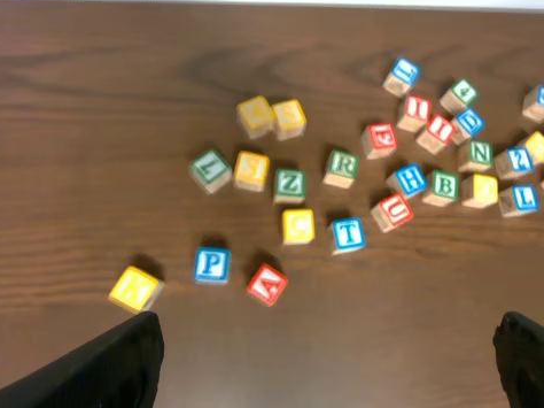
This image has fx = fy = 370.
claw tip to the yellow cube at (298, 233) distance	286 mm
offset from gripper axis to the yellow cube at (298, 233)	left: 28 mm, then down: 124 mm
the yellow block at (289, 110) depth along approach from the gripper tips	346 mm
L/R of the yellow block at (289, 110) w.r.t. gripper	left
